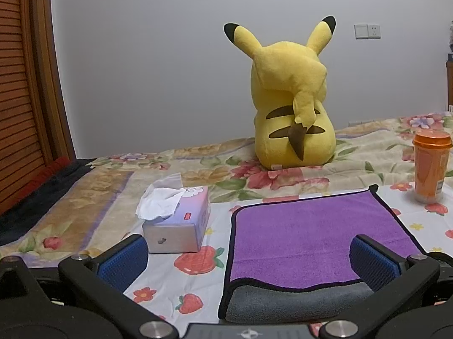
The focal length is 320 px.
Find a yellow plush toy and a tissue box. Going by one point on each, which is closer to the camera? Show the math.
Yellow plush toy: at (293, 126), depth: about 81.2 cm
Tissue box: at (179, 233), depth: about 48.4 cm
Comparison: 48.4 < 81.2
Closer: tissue box
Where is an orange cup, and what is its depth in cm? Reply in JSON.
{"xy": [432, 144], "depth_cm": 50.8}
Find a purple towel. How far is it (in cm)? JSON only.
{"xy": [293, 244], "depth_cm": 48.2}
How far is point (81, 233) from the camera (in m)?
0.582
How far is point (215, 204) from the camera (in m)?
0.669
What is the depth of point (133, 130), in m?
1.867
